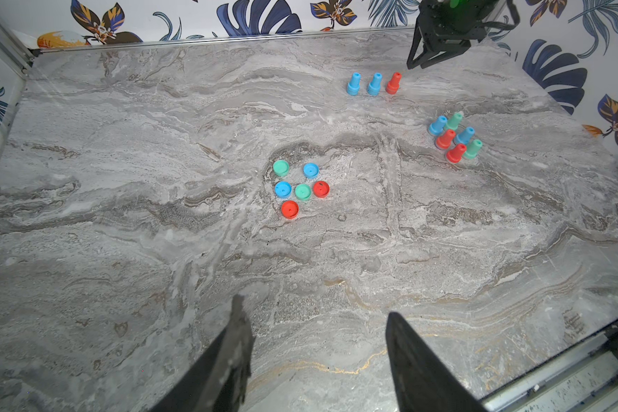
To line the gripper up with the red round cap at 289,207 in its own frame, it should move 1.7 in left and 3.7 in down.
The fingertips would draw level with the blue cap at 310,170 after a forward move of 12.2 in.
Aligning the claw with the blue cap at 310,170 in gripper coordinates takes 0.5 in left and 2.4 in down.
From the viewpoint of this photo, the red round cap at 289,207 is 14.3 in away.
